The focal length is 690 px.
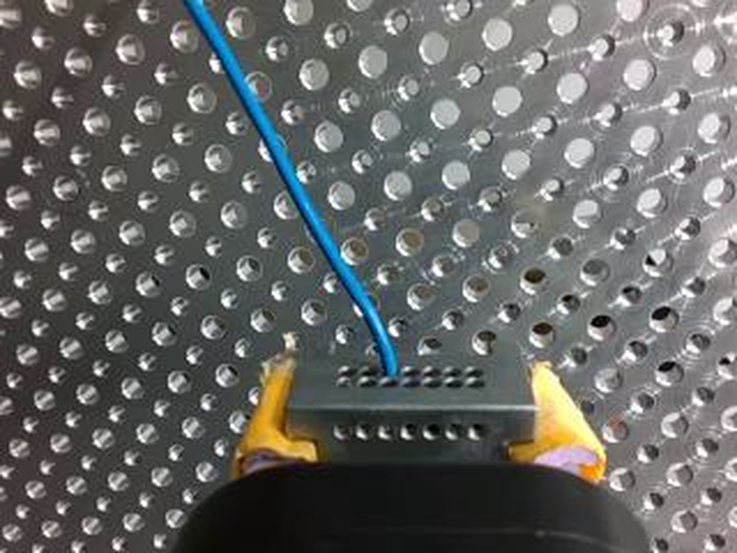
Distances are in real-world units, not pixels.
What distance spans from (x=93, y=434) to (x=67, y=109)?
0.422 ft

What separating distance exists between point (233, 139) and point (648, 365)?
0.534 ft

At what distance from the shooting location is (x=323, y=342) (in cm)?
25.7

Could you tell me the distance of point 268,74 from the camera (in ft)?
0.764

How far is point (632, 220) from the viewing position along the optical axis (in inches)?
8.82

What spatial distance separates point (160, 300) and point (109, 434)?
0.067 metres

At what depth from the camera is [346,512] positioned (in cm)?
7.4

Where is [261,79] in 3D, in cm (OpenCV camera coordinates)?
(-3.5, -6.5, 23.4)

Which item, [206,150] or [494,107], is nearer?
[494,107]

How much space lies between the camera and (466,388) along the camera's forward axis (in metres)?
0.113

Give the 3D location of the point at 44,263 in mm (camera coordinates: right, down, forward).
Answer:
(-122, -5, 269)

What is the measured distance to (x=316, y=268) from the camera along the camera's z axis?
0.817 feet

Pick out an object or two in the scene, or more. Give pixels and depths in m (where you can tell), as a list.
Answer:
- perforated table [701,173]: 0.216 m
- black connector [411,408]: 0.109 m
- blue cable [289,173]

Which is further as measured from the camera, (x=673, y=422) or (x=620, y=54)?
(x=673, y=422)

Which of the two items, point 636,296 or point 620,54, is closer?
point 620,54

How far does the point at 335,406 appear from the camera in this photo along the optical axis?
11.0 centimetres

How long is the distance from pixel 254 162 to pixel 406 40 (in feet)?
0.215

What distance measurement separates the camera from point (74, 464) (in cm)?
29.4
